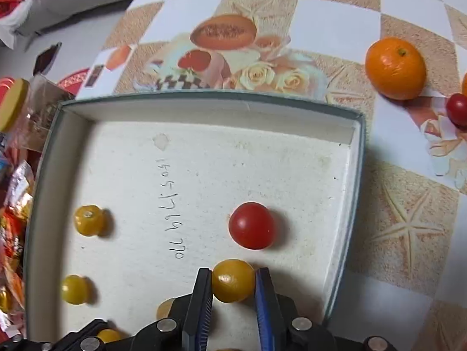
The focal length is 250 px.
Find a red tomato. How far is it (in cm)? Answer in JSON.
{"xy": [252, 228], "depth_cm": 11.6}
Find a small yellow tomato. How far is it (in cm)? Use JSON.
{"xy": [89, 218], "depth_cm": 14.9}
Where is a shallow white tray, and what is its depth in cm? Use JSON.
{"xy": [218, 149], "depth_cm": 14.5}
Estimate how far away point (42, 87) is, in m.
0.33
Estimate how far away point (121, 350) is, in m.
0.07
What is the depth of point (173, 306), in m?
0.09
